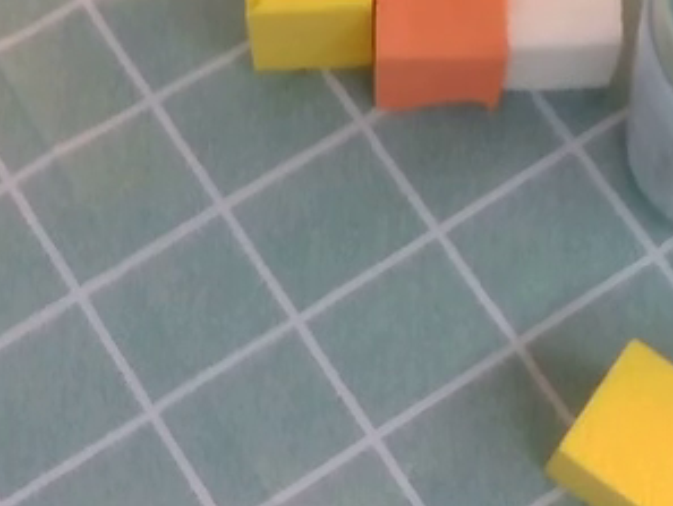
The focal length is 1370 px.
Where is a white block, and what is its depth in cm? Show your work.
Pixel: (565, 5)
Opposite edges: (509, 13), (620, 11)
Size in pixels = √((620 - 509)² + (13 - 11)²) = 111 px
True size ≈ 3.1 cm
Distance from the camera = focal length · true size / size in pixels = 1370 · 3.1 / 111 = 38.3 cm
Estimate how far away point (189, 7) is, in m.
0.421
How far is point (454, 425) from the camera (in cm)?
38.0
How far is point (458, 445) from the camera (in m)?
0.378
